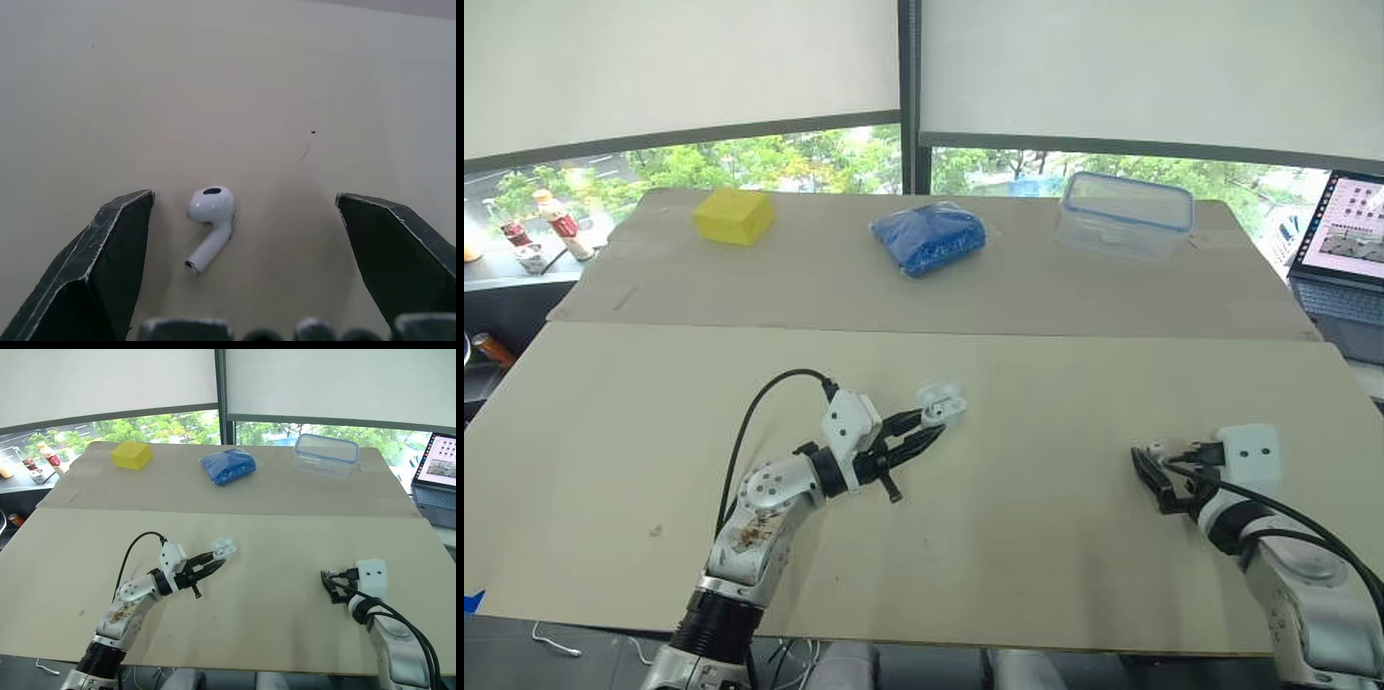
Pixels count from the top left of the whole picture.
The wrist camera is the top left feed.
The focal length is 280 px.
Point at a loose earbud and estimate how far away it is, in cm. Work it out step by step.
Pixel: (209, 212)
Endpoints: (209, 264), (211, 186)
Apparent size = √((211 − 209)² + (264 − 186)²) = 78 px
Real size ≈ 2.7 cm
Depth = focal length × real size / apparent size = 280 × 2.7 / 78 = 9.7 cm
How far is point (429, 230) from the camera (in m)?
0.07
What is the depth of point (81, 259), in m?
0.06
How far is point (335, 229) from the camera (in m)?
0.10
